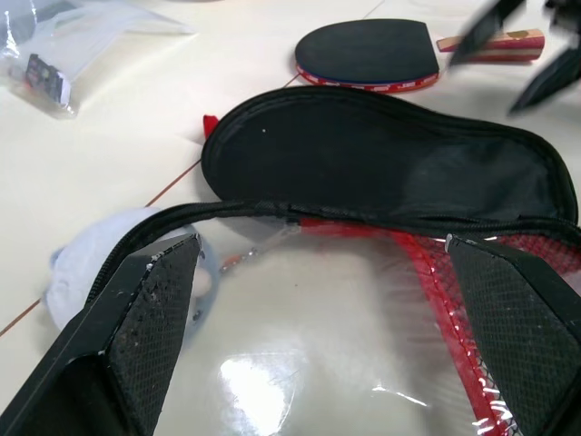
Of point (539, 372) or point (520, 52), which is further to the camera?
point (520, 52)

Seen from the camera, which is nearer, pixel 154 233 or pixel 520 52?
pixel 154 233

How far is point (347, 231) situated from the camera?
0.21 m

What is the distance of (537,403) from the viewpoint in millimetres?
64

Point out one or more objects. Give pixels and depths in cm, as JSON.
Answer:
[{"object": "table tennis paddle", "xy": [367, 52], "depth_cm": 37.6}]

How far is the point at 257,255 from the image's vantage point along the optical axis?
0.742ft

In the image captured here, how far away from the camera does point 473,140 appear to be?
0.913 feet

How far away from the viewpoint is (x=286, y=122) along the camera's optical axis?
1.009 feet

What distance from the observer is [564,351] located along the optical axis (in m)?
0.06

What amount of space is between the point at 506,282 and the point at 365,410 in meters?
0.12

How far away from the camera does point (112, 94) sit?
0.37m

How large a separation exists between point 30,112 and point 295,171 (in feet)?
0.96

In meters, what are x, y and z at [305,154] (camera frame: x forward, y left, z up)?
(0.278, -0.013, 0.051)

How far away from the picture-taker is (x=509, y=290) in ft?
0.24

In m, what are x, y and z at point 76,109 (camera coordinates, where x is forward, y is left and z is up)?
(0.354, 0.212, 0.111)

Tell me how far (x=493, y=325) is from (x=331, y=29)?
422 mm

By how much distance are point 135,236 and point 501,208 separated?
0.727ft

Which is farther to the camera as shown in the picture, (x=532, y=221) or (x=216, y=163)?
(x=216, y=163)
